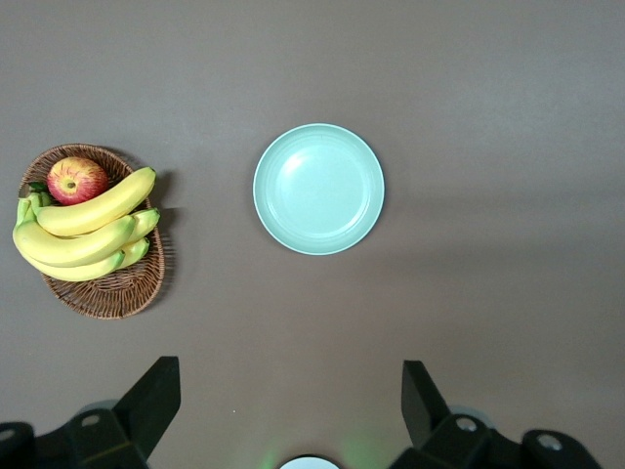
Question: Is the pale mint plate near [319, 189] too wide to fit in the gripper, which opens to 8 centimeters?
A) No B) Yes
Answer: B) Yes

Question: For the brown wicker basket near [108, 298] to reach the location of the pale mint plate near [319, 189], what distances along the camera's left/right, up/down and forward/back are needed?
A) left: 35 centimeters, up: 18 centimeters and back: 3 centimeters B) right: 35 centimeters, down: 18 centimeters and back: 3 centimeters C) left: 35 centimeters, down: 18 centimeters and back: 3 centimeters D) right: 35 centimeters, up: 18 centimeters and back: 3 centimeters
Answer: D) right: 35 centimeters, up: 18 centimeters and back: 3 centimeters

